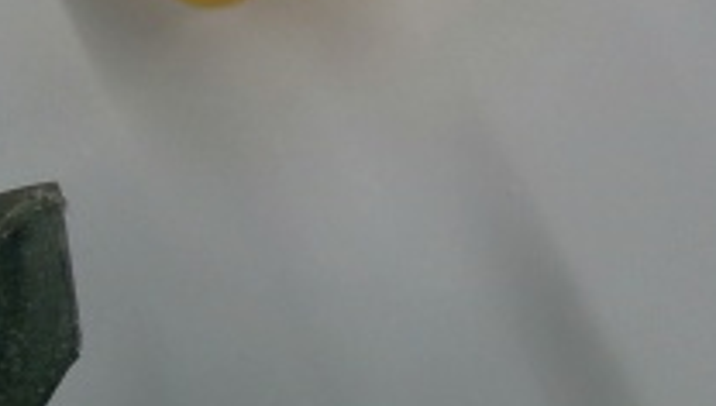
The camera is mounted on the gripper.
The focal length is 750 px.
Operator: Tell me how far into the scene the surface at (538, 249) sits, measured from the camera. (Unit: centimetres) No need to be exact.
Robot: ~17 centimetres
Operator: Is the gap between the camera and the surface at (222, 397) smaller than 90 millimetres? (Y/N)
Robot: N
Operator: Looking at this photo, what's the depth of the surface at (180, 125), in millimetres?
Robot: ~174 millimetres
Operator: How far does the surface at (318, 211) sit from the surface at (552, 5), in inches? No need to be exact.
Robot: ~3 inches
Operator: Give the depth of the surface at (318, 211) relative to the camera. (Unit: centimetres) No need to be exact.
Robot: ~17 centimetres
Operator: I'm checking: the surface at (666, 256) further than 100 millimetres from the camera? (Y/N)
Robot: Y
